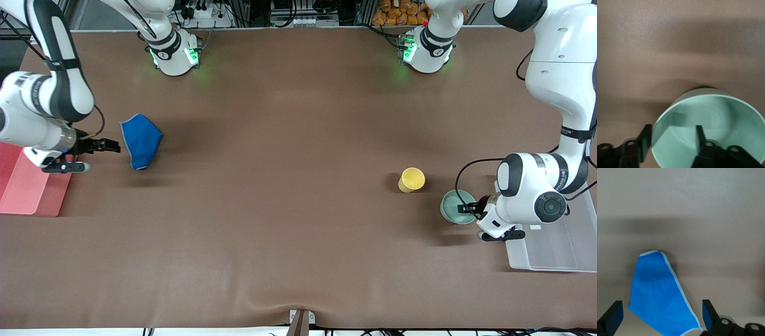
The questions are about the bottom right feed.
To reach the cloth at (661, 298), the hand has to go left.
The fingertips would come level with the cloth at (661, 298) after a forward move of 13.4 cm.
